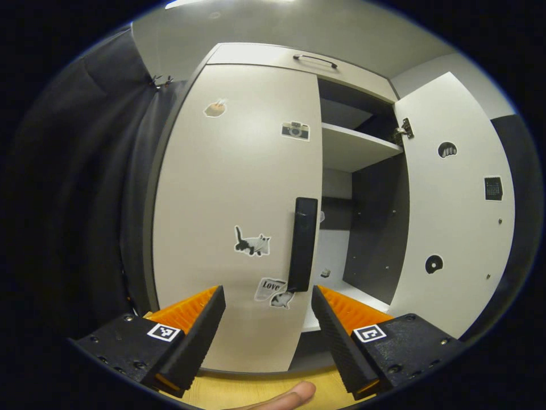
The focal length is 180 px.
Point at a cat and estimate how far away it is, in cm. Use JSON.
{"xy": [256, 245], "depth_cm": 24.0}
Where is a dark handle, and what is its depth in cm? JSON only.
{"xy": [306, 204], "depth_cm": 21.6}
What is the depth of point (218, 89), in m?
0.246
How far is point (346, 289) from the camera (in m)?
0.476
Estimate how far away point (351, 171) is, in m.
0.570
